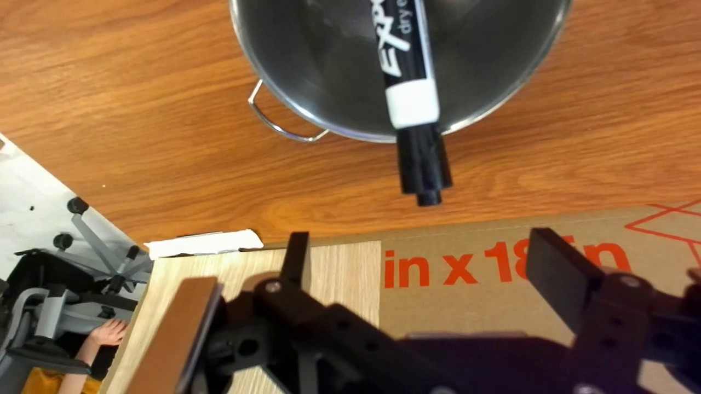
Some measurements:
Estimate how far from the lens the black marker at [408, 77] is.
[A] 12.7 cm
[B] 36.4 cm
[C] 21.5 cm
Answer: A
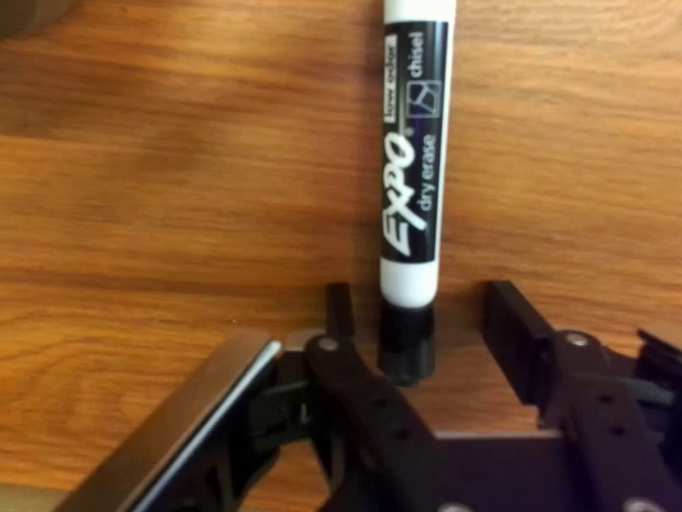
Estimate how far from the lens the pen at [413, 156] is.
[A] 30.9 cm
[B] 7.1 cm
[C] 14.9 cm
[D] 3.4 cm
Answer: C
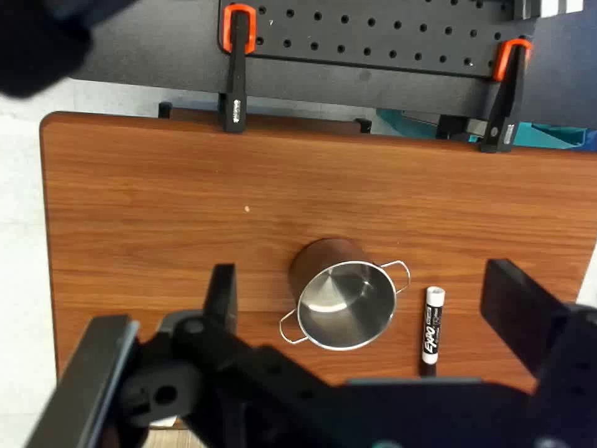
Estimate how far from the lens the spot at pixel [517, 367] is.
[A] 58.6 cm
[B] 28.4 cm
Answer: A
